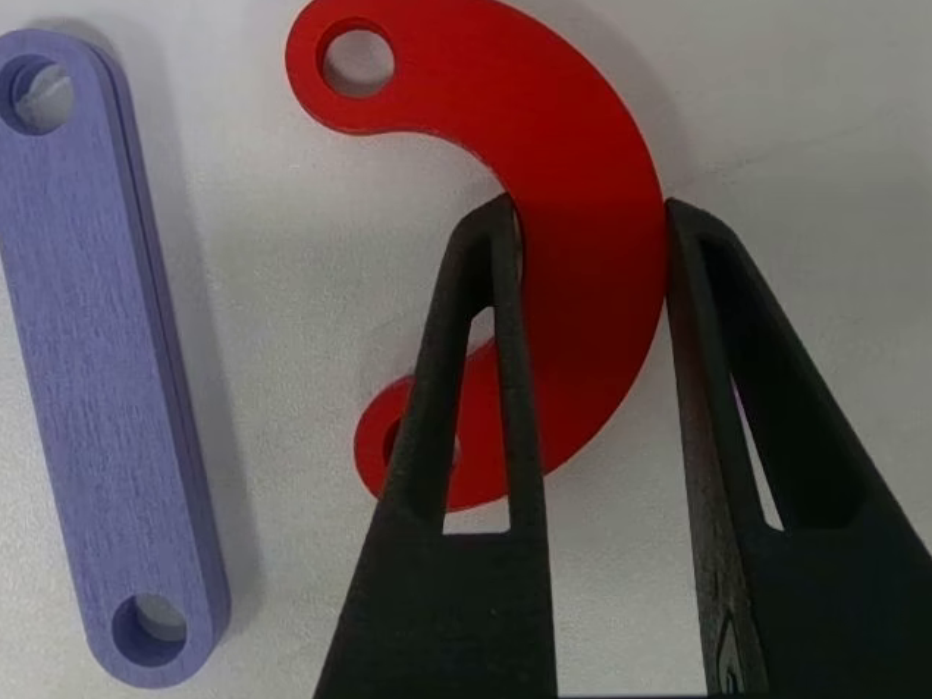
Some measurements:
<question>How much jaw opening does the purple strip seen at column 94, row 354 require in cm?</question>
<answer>2.0</answer>
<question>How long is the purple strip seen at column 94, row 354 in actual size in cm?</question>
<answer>8.8</answer>
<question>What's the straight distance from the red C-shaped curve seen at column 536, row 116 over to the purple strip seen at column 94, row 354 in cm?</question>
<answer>6.5</answer>
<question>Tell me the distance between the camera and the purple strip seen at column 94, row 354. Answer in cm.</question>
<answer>12.3</answer>
